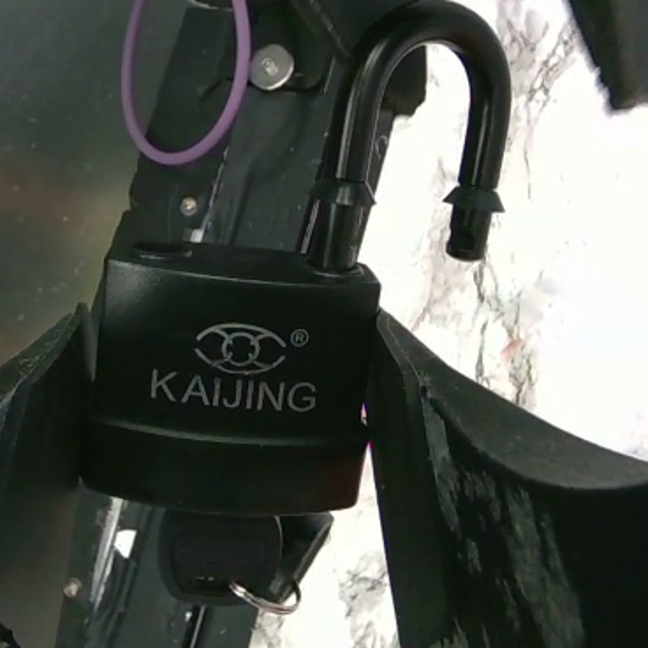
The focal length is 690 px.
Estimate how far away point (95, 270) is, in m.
0.454
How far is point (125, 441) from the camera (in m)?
0.124
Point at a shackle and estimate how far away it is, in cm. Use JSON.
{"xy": [423, 23], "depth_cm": 12.9}
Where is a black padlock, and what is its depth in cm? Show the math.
Position in the image: (236, 349)
Endpoints: (165, 506), (429, 0)
Apparent size = √((429 − 165)² + (506 − 0)²) = 571 px
Physical size ≈ 10.7 cm
Depth = focal length × physical size ÷ apparent size = 690 × 10.7 ÷ 571 = 12.9 cm
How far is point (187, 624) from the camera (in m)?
0.384
